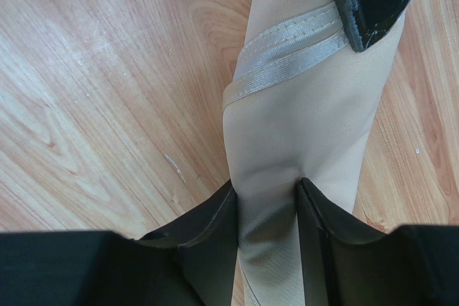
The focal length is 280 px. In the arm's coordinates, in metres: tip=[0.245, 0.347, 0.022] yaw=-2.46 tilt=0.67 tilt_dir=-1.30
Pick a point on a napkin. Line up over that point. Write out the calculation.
Napkin: pixel (300, 127)
Spot straight below the gripper: (267, 183)
Offset right in the image: about 0.013 m
Offset up in the image: about 0.032 m
Image right, in the arm's axes = (cos(yaw), sin(yaw)) = (cos(-2.46), sin(-2.46)) = (-0.777, -0.630)
Image up, in the arm's axes = (-sin(yaw), cos(yaw)) = (0.630, -0.777)
Move = offset right * image right + offset up * image up = 0.013 * (-0.777, -0.630) + 0.032 * (0.630, -0.777) = (0.010, -0.033) m
Goal = tip + move = (0.245, 0.347) + (0.010, -0.033) = (0.255, 0.314) m
Length of the move = sqrt(0.010^2 + (-0.033)^2) = 0.034 m
Lined up already (within 0.02 m)? 0.034 >= 0.02, so no
